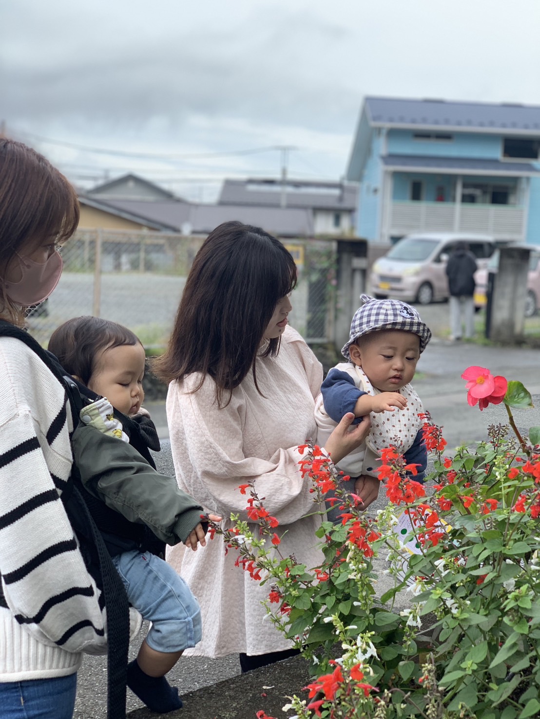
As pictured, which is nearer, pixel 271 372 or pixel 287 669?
pixel 287 669

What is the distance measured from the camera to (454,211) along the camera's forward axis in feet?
113

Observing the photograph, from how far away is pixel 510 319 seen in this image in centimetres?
1302

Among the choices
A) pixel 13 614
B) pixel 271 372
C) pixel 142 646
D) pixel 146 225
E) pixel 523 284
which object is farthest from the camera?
pixel 146 225

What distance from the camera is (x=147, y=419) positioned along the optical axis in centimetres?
211

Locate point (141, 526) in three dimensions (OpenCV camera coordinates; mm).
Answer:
(-291, 379, 1825)

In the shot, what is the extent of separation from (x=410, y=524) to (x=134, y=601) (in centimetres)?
72

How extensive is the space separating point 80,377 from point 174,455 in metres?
0.34

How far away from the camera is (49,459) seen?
1.52m

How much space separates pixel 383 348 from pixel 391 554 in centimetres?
87

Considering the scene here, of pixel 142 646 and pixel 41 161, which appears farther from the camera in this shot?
pixel 142 646

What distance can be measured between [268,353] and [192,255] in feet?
24.3

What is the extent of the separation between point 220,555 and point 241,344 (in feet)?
2.01

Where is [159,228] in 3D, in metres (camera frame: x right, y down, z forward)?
(-6.23, -7.43, 45.47)

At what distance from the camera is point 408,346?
7.89 feet

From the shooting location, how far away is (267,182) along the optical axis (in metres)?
76.6

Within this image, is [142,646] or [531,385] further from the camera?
[531,385]

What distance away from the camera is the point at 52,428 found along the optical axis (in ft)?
4.99

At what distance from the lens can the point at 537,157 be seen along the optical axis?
118 ft

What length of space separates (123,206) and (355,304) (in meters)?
47.6

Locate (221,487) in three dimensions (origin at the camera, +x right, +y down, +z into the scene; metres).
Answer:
(-0.13, 0.34, 2.14)

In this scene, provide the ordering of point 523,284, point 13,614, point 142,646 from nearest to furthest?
1. point 13,614
2. point 142,646
3. point 523,284

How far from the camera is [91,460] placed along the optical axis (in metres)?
1.65
